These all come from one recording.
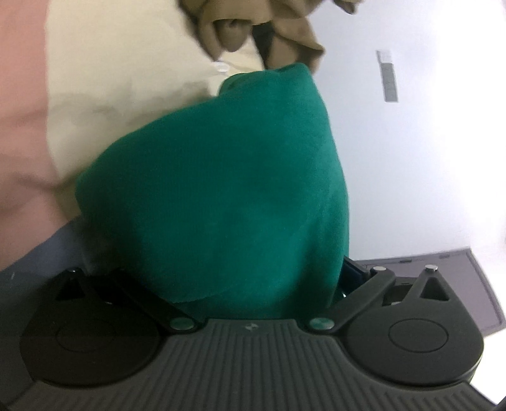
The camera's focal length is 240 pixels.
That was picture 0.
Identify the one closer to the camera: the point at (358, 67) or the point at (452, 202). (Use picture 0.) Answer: point at (358, 67)
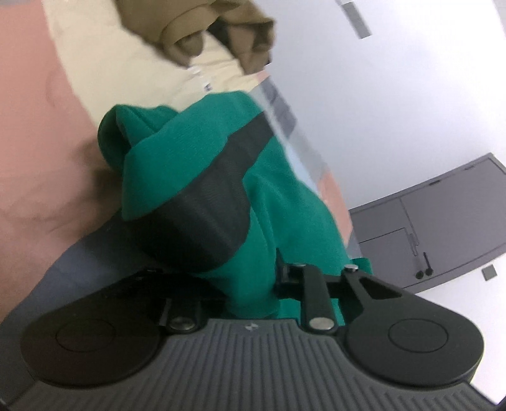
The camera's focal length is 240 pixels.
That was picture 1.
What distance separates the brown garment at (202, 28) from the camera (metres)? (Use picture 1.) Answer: 0.26
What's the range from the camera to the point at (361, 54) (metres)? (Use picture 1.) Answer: 1.17
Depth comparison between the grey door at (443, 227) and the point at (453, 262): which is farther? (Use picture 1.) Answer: grey door at (443, 227)
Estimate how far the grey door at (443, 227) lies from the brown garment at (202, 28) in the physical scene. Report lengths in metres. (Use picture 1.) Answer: 1.69
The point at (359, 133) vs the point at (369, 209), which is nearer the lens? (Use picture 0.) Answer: point at (359, 133)
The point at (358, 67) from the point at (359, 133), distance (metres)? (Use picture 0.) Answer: 0.44
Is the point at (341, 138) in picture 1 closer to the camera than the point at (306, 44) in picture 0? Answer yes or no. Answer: No
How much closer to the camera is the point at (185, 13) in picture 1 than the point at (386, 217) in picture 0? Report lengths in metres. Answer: 1.39
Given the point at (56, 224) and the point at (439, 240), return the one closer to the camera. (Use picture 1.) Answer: point at (56, 224)
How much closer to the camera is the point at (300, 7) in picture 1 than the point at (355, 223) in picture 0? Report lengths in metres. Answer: 0.66
